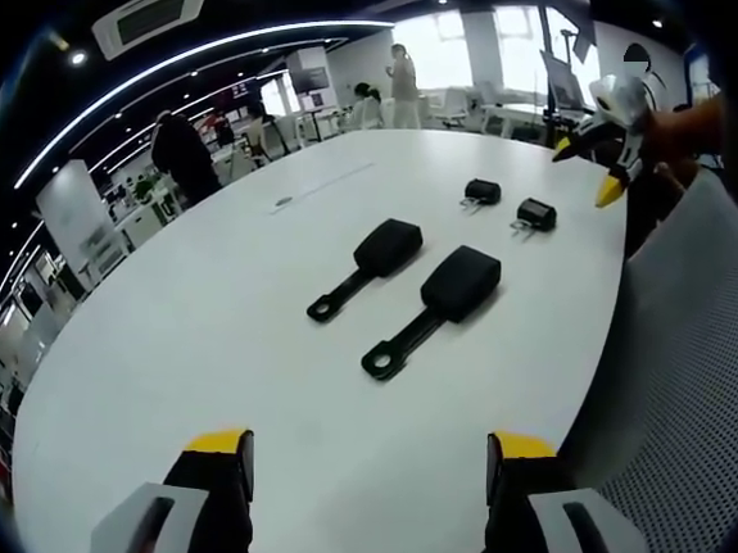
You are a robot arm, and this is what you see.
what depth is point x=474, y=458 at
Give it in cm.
That's 14.4 cm.
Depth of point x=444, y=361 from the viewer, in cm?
Its depth is about 21.0 cm.
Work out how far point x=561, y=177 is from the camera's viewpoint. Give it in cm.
Depth: 45.2 cm.
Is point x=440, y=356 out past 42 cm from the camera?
no
